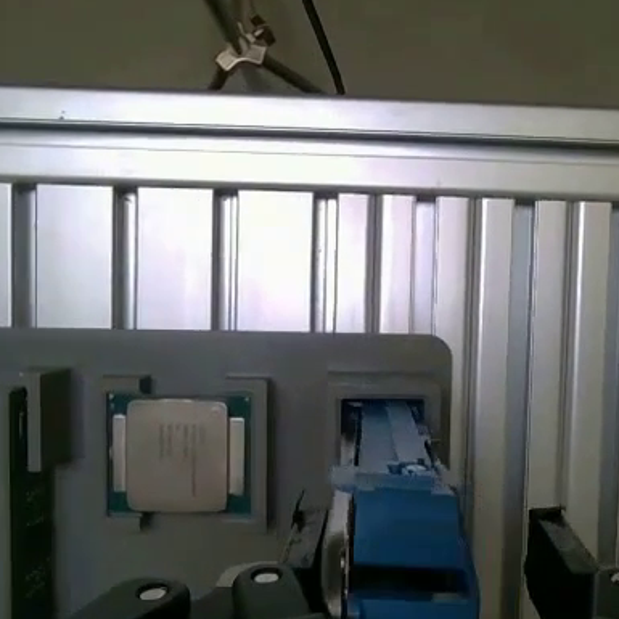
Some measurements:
- In the real world, how wide is the square silver chip @ x=177, y=438?
- 3.8 centimetres
